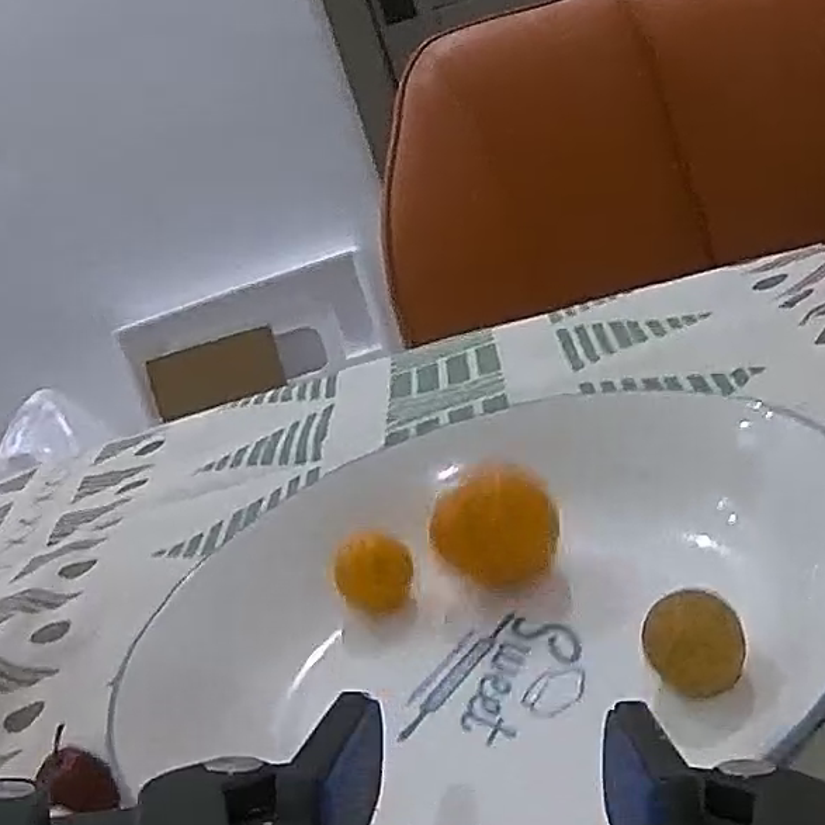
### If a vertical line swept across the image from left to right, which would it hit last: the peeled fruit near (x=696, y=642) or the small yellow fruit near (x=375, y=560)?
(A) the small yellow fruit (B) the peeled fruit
(B) the peeled fruit

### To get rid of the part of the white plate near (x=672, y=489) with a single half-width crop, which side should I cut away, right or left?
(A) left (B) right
(B) right

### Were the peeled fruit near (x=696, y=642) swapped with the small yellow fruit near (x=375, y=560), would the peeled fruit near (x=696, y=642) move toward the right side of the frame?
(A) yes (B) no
(B) no

